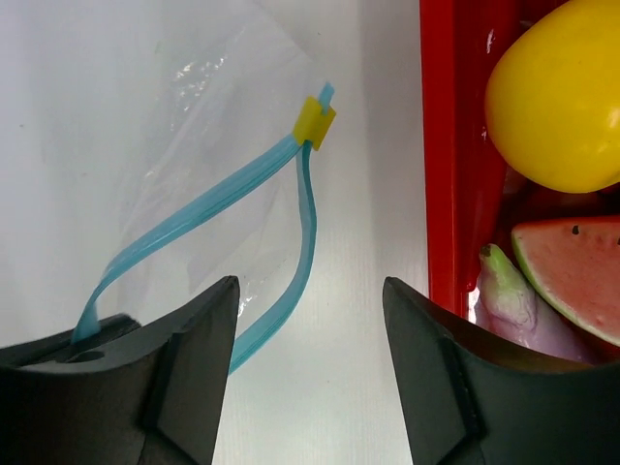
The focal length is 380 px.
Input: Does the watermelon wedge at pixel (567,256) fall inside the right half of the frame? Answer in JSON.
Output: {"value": "yes"}
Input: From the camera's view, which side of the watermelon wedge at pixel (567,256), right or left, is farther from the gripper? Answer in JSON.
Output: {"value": "right"}
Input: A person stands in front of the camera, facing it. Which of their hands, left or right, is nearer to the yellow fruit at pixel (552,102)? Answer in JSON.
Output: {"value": "left"}
